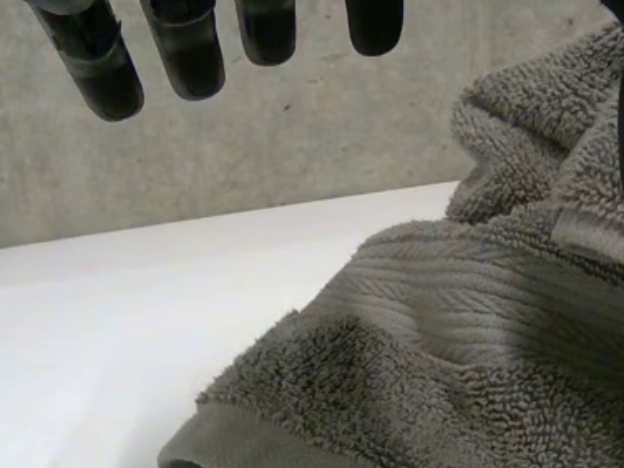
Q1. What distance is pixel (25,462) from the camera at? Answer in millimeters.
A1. 300 mm

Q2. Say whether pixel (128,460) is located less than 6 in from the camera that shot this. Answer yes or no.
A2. no

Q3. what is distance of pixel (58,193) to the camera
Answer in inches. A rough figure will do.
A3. 28 in

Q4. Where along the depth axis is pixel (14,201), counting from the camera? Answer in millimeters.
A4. 701 mm

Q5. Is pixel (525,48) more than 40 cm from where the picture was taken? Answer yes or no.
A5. yes

